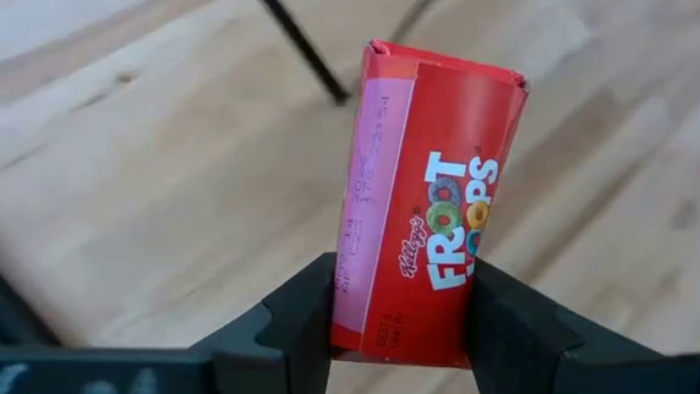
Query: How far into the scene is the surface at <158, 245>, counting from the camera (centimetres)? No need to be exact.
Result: About 25 centimetres.
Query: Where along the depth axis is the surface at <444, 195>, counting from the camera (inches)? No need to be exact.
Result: About 3 inches.
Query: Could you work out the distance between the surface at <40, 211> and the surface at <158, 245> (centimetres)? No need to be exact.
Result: About 7 centimetres.
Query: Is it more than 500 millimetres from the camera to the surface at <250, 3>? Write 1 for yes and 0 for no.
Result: 0
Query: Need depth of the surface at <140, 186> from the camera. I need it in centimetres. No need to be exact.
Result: About 25 centimetres.
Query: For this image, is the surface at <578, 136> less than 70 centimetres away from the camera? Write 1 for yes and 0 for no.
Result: 1
